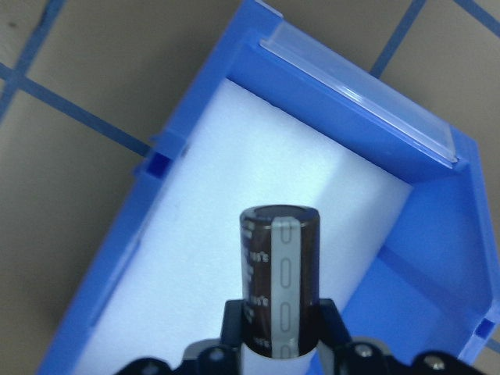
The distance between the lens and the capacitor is 12.4 cm.
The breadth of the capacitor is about 2.8 cm.
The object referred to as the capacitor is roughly 5.5 cm long.
